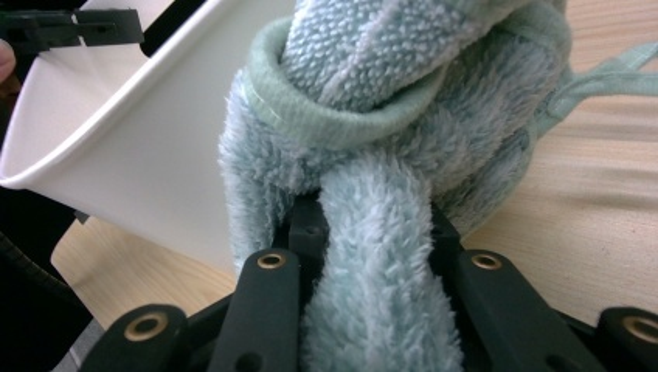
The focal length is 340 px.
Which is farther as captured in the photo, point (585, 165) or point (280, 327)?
point (585, 165)

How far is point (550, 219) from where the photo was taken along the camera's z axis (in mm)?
153

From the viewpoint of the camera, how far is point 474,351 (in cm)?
6.3

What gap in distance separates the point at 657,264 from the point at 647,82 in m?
0.07

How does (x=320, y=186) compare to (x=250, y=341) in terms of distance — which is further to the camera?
(x=320, y=186)

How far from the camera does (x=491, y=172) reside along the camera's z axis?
106 millimetres

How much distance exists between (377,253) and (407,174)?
0.067ft

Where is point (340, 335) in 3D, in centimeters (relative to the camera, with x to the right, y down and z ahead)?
(0.2, 2.8, 6.2)

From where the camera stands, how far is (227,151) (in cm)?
8.1

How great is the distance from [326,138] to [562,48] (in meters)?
0.06

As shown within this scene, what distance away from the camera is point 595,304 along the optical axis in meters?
0.13

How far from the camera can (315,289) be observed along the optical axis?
0.238 feet

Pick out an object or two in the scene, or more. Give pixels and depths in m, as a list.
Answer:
- towel (388, 155): 0.079 m

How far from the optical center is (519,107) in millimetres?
87

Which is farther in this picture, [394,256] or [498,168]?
[498,168]

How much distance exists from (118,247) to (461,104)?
358mm

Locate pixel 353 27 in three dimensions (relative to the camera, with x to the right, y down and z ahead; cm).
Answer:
(0.5, -3.1, 6.5)

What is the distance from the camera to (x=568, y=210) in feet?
0.50
